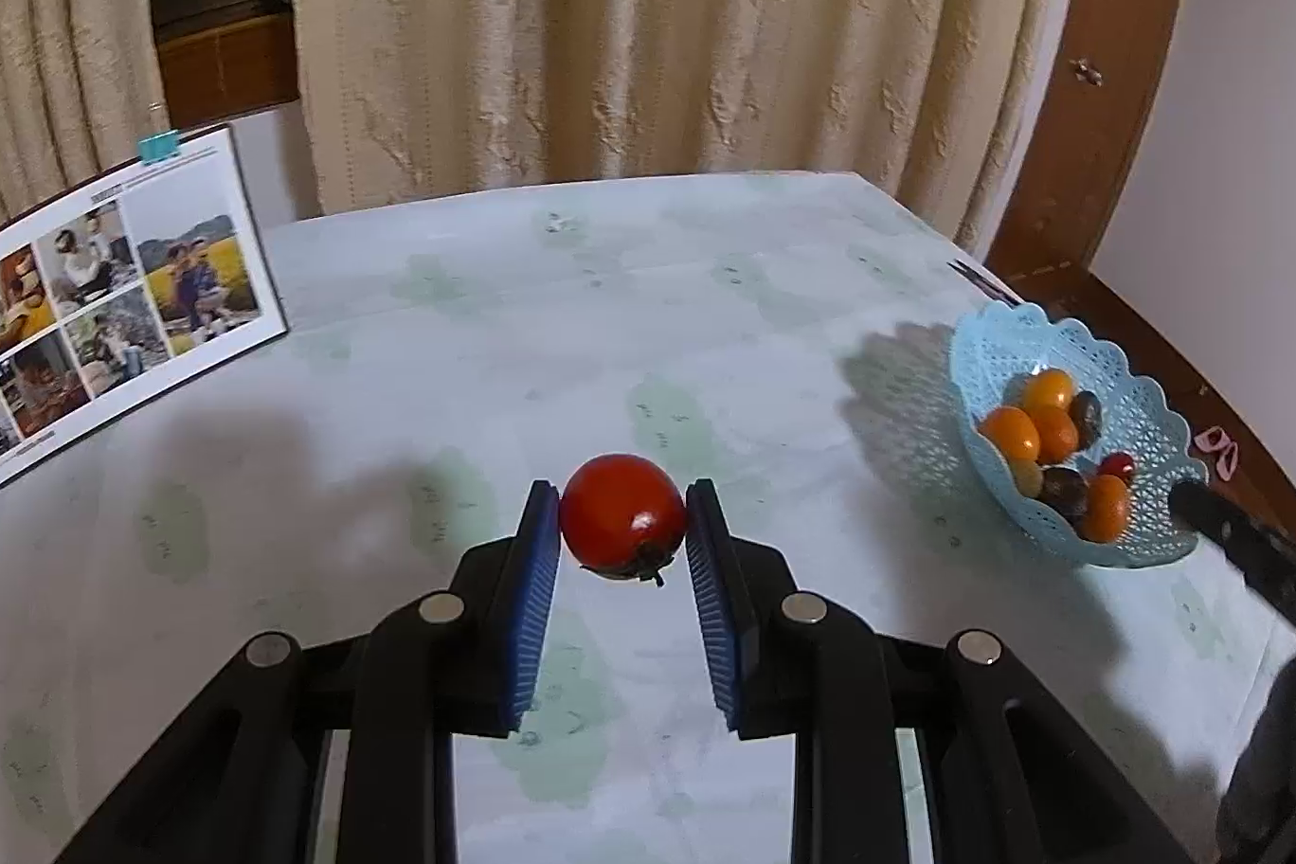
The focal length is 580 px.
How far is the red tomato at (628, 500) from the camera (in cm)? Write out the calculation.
True span ~ 2.6 cm
Endpoints: (596, 573), (648, 459)
Span in the image = sqrt((648 - 596)**2 + (573 - 459)**2) = 125 px
Distance from the camera = focal length * true span / span in the image = 580 * 2.6 / 125 = 12.1 cm
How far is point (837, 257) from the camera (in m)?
0.47
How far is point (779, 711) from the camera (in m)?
0.06
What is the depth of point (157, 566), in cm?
20.2
